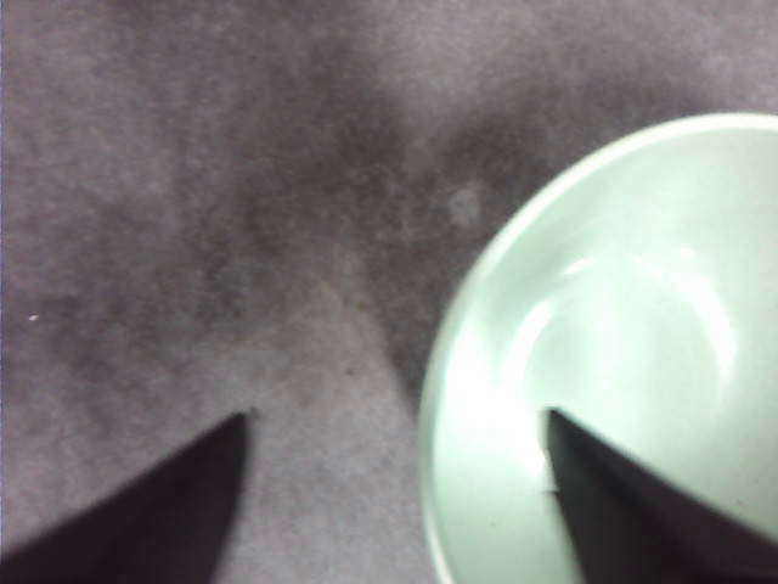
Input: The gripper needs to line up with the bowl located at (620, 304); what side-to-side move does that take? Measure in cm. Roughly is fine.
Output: right: 6 cm
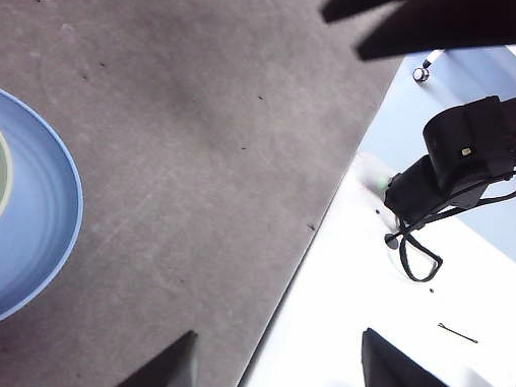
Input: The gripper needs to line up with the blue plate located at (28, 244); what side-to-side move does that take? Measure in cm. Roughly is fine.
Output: left: 17 cm
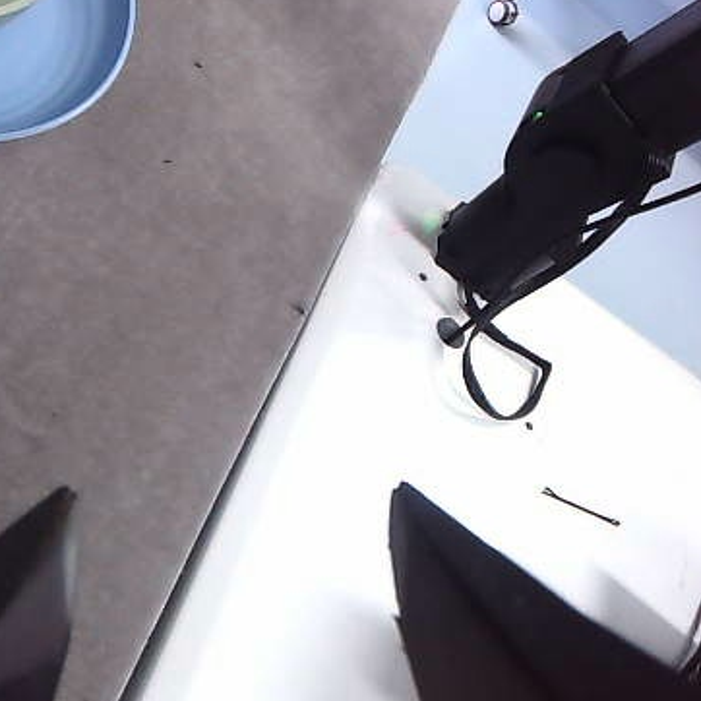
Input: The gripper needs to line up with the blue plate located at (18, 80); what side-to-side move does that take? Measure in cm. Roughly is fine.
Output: left: 11 cm
